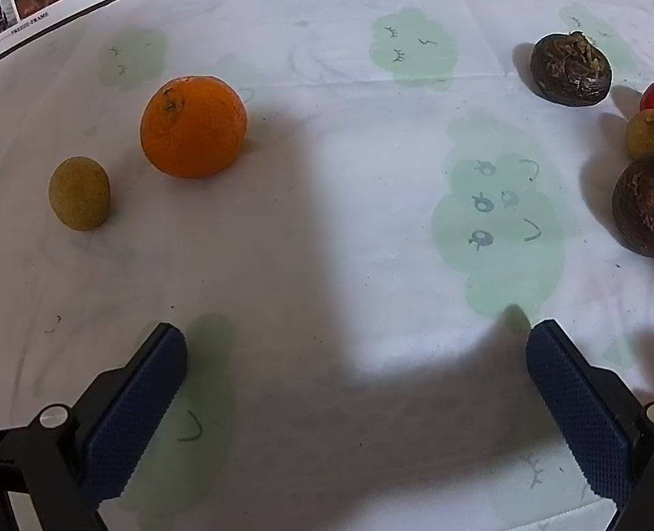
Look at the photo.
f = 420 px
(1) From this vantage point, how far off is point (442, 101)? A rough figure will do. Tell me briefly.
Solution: 6 inches.
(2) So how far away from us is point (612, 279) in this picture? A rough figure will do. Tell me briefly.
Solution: 5 inches, roughly.
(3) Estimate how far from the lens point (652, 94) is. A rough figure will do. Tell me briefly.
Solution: Approximately 5 inches.
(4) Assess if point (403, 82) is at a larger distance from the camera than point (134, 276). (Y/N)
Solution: Y
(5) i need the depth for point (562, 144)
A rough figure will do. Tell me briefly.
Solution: It's 6 inches away.
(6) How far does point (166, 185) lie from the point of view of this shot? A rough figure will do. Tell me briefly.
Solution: Point (166, 185) sits about 6 inches away.
